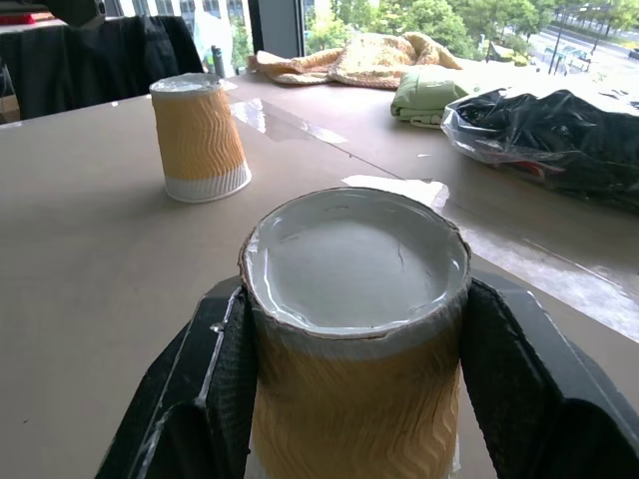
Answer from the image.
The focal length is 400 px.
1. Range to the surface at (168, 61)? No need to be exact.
35 in
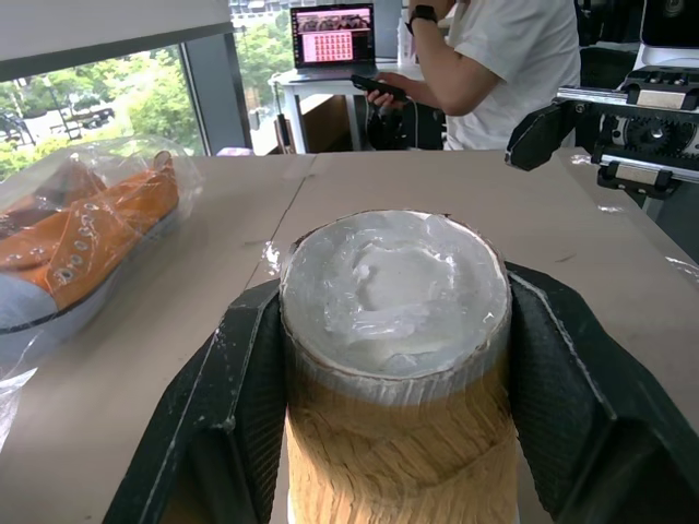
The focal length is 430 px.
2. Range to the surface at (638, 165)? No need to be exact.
8 in
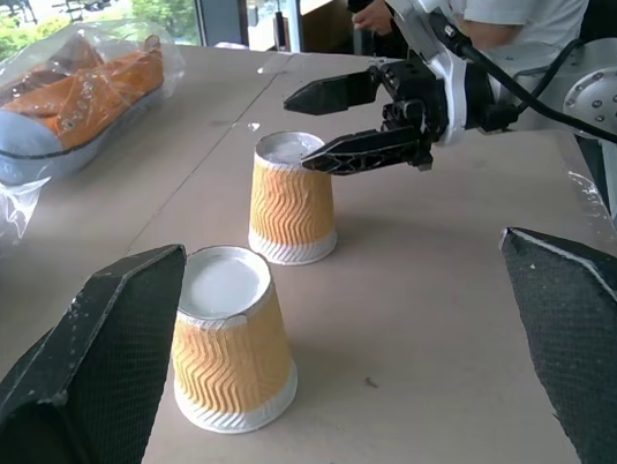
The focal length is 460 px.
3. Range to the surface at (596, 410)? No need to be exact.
3 in
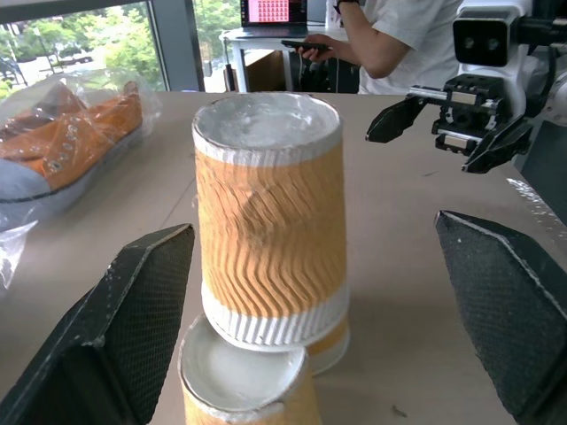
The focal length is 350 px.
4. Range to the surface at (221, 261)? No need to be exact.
6 in
